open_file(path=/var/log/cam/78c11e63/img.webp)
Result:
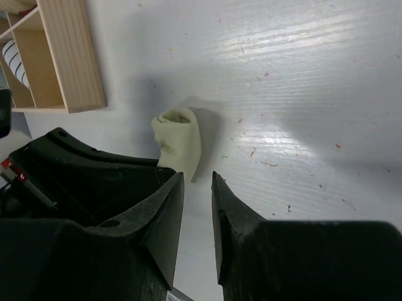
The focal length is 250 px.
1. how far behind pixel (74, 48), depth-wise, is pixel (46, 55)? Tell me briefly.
Around 7.0 cm deeper.
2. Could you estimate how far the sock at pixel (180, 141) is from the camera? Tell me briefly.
20.7 cm.
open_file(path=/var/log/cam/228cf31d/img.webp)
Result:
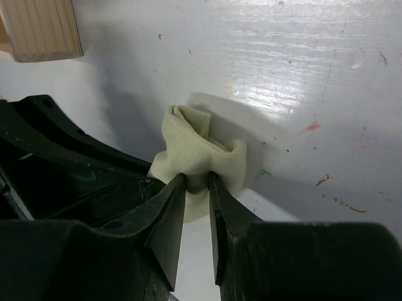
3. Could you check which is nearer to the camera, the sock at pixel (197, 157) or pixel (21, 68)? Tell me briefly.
The sock at pixel (197, 157) is closer to the camera.
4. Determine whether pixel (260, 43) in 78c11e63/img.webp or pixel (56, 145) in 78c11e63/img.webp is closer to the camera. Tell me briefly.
Pixel (260, 43) in 78c11e63/img.webp is in front.
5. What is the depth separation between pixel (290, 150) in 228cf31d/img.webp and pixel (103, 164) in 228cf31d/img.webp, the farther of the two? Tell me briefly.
About 3.3 cm further away.
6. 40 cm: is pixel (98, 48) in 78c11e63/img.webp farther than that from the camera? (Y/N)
N
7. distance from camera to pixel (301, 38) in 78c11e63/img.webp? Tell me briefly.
The camera is 15.1 cm from pixel (301, 38) in 78c11e63/img.webp.
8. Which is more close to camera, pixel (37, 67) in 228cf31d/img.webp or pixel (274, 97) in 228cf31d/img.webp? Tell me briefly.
Pixel (274, 97) in 228cf31d/img.webp, by the look of it.
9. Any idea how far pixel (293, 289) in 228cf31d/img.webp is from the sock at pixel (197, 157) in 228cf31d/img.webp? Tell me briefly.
10.7 cm or so.
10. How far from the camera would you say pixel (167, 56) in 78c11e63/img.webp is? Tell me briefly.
About 22.8 cm.
